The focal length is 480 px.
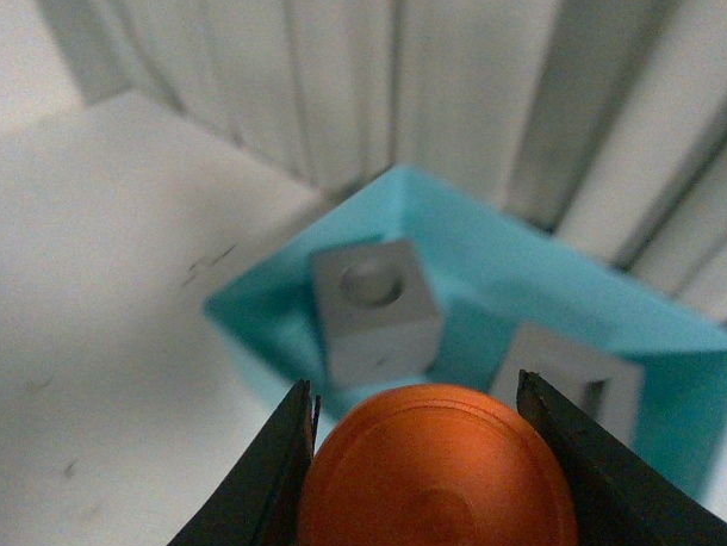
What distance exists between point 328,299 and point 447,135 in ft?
0.545

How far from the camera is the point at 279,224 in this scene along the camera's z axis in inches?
20.72

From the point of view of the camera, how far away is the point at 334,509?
0.243ft

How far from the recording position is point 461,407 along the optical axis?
7.9cm

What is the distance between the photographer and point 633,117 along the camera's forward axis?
0.286 meters

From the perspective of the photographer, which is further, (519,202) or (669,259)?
(519,202)

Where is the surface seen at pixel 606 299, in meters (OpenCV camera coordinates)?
(0.191, 0.021, 0.373)

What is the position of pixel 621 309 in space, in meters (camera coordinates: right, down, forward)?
(0.201, 0.028, 0.368)

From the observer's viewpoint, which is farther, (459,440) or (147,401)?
(147,401)

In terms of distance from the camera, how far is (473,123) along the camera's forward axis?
0.367 metres

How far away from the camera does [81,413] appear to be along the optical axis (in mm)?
369

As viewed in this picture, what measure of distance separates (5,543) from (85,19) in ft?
2.014

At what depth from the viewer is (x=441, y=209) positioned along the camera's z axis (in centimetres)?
43.9

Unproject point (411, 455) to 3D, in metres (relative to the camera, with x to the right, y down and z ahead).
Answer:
(0.008, 0.030, 0.076)

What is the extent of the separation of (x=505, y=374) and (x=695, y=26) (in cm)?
22.0

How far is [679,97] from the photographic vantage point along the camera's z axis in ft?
0.886

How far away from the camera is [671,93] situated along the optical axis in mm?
270

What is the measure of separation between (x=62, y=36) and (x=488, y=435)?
75.5 centimetres

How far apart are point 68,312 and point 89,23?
423mm

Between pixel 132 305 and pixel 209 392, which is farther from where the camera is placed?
pixel 132 305

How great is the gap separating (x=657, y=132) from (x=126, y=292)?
1.492 feet

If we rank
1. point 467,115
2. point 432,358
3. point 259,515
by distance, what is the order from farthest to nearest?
point 432,358
point 467,115
point 259,515

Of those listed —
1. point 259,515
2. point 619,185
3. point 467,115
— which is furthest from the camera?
point 467,115
